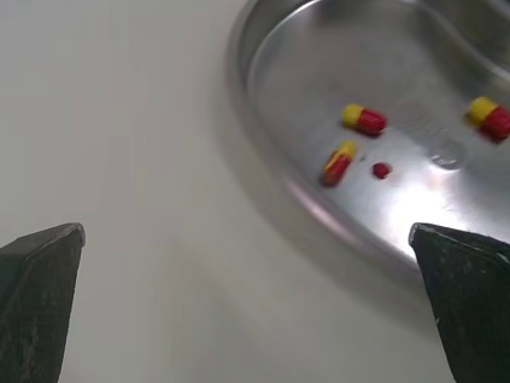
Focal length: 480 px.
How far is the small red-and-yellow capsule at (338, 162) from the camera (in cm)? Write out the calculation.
Physical size ≈ 2.1 cm
Opposite edges: (326, 185), (350, 142)
Size in the image = √((350 − 326)² + (185 − 142)²) = 49 px
Distance = focal length × physical size ÷ size in the image = 480 × 2.1 ÷ 49 = 20.6 cm
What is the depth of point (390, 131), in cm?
20.2
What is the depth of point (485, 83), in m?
0.20
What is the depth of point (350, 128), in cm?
20.4
